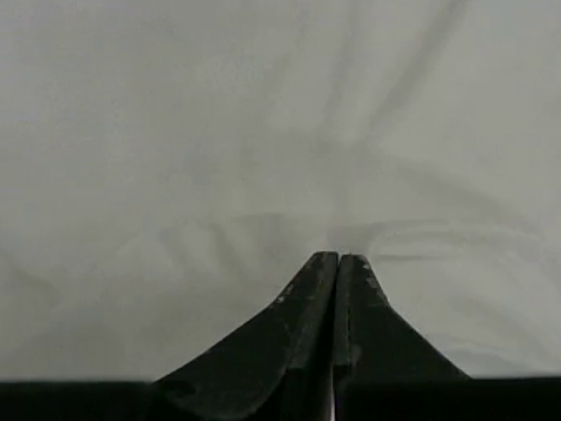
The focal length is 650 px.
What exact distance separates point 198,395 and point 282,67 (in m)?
0.159

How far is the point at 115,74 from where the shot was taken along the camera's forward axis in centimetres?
22.3

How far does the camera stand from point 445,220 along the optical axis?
0.696 feet

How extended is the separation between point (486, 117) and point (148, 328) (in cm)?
13.2

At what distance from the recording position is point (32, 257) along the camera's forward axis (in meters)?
0.225

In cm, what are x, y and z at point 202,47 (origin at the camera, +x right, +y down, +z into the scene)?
(-2.6, -5.5, 22.0)

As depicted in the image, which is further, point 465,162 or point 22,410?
point 465,162

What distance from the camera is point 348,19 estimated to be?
0.709ft

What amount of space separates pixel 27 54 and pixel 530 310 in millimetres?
188

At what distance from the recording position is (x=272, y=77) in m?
0.218

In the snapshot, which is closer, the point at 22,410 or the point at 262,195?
the point at 22,410

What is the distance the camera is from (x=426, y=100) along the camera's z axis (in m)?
0.213

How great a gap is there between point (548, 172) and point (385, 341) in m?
0.143

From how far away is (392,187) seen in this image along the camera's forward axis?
214 millimetres

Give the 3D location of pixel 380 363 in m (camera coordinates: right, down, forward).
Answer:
(0.013, 0.020, 0.083)

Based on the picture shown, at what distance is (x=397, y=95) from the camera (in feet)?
0.703

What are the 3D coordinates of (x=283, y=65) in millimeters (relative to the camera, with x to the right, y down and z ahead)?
(2, -49, 218)

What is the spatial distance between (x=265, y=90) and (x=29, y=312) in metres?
0.107

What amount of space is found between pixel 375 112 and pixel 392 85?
11mm

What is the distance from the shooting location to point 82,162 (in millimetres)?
223
